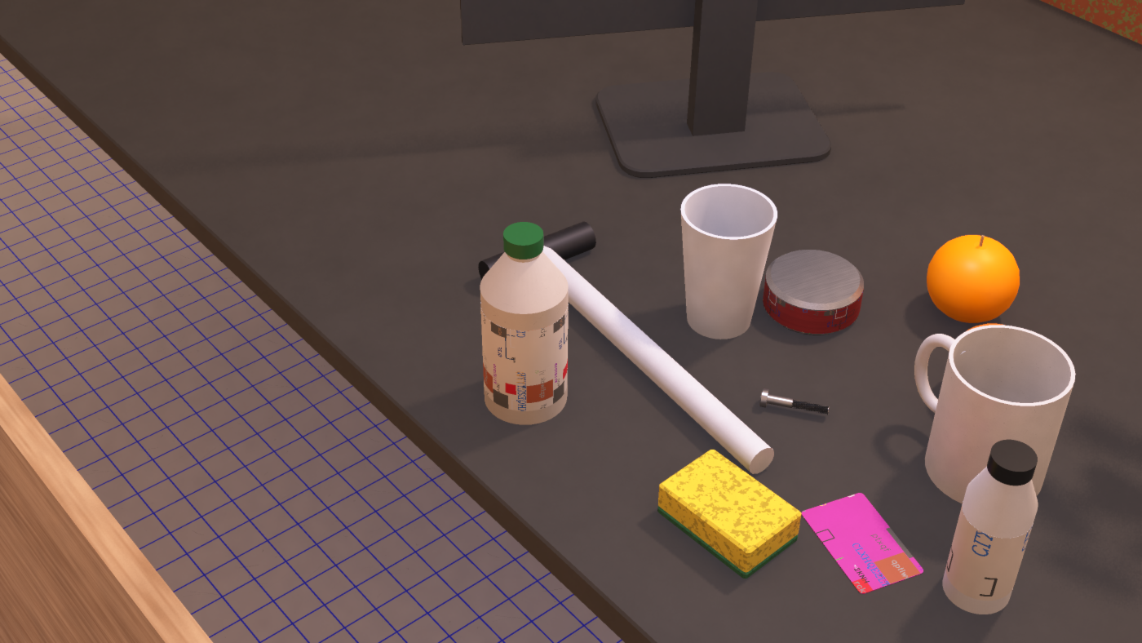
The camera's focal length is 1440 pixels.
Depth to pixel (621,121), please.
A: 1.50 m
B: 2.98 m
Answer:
A: 1.50 m
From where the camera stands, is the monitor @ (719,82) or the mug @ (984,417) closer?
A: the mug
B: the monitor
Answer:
A: the mug
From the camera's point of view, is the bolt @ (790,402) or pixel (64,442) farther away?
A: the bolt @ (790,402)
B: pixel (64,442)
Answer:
B: pixel (64,442)
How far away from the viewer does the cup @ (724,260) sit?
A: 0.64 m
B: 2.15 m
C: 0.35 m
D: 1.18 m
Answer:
D: 1.18 m
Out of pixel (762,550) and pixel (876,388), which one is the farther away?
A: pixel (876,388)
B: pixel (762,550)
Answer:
A: pixel (876,388)
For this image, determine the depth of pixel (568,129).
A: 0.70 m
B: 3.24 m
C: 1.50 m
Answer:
C: 1.50 m
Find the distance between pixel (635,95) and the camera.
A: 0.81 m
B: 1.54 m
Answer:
B: 1.54 m
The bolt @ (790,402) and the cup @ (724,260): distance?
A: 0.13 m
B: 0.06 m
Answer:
A: 0.13 m
